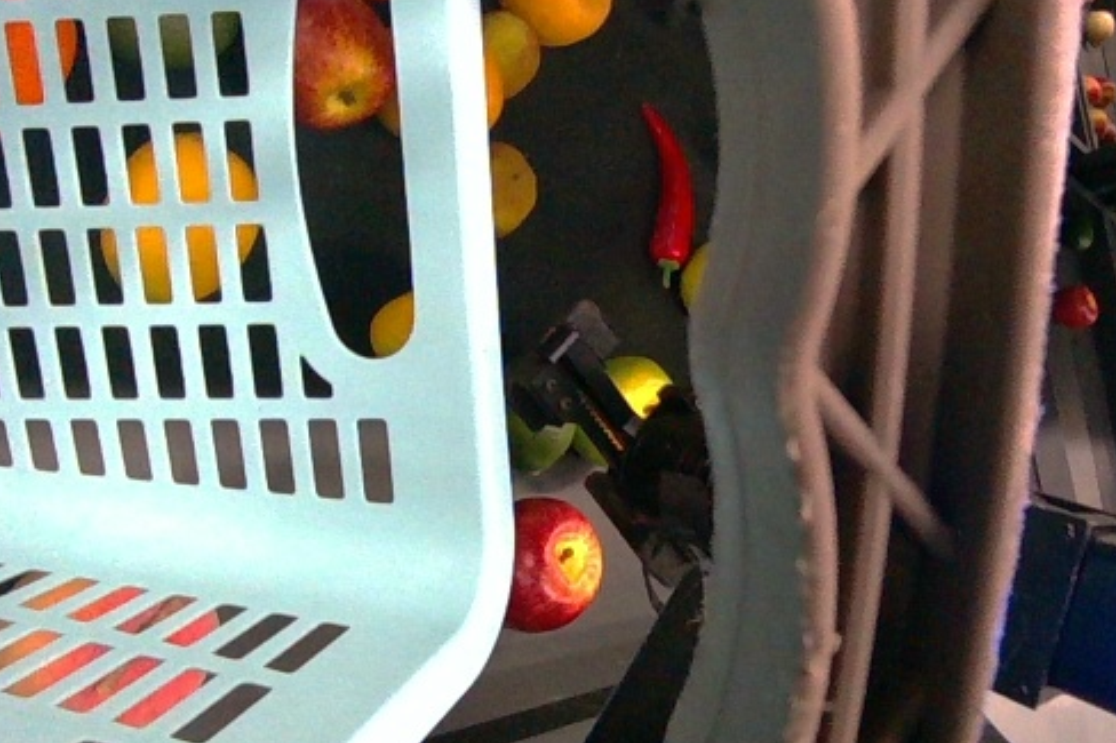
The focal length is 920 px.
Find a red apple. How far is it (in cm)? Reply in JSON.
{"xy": [559, 547], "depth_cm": 51.7}
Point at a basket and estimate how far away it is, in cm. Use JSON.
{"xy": [254, 627], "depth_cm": 23.2}
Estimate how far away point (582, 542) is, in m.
0.53
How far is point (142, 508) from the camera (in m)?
0.26
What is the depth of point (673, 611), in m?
0.10
